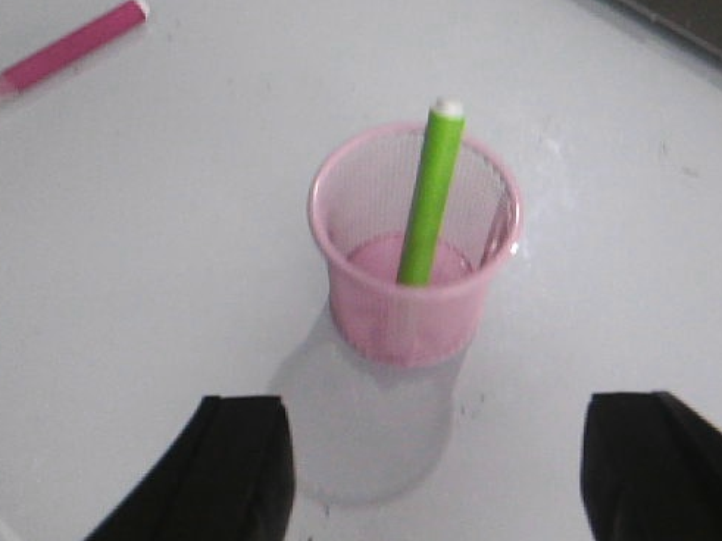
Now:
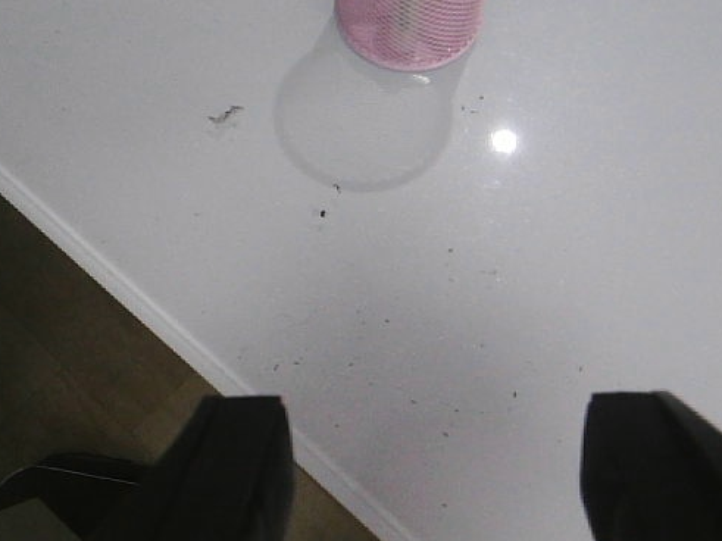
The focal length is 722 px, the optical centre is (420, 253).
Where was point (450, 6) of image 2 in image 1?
[450, 321]
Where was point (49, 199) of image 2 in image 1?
[13, 534]
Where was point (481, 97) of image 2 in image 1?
[483, 394]
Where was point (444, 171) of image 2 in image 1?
[444, 487]
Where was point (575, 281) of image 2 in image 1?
out of view
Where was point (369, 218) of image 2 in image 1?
out of view
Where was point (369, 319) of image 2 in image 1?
out of view
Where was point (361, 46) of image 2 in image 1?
[355, 340]
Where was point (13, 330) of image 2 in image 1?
out of view
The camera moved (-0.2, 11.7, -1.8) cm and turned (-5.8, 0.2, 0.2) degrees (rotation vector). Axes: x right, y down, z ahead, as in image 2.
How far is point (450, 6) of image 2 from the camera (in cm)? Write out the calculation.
In image 1: (450, 321)
Lens distortion: small
With the camera's turn undone = (450, 321) rotated by (5.8, -0.2, -0.2) degrees = (447, 248)
Disparity in y = 248 - 6 = 242 px
Pixels from centre = 248 - 253 = -5 px
Depth = (focal length * move down - pixels from centre * move ahead) / disparity = (722 * 11.7 - (-5) * (-1.8)) / 242 = (8447.4 - 9) / 242 = 8438.4 / 242 = 34.9 cm
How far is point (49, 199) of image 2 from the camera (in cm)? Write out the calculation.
In image 1: (13, 534)
Lens distortion: small
With the camera's turn undone = (13, 534) rotated by (5.8, -0.2, -0.2) degrees = (24, 455)
Disparity in y = 455 - 199 = 256 px
Pixels from centre = 455 - 253 = 202 px
Depth = (focal length * move down - pixels from centre * move ahead) / disparity = (722 * 11.7 - 202 * (-1.8)) / 256 = (8447.4 - (-363.6)) / 256 = 8811 / 256 = 34.4 cm
